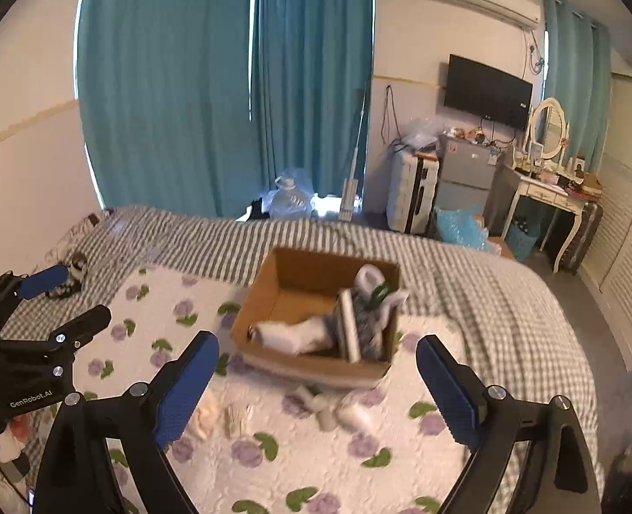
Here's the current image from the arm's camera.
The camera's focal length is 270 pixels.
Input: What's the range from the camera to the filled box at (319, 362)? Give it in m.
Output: 0.316
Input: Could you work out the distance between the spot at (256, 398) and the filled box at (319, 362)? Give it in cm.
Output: 14.3
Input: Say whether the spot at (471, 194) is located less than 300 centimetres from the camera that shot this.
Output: Yep.
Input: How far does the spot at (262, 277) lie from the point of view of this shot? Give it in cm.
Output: 42.1
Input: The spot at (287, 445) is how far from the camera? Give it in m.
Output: 0.307
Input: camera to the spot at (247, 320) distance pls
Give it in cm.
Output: 38.5
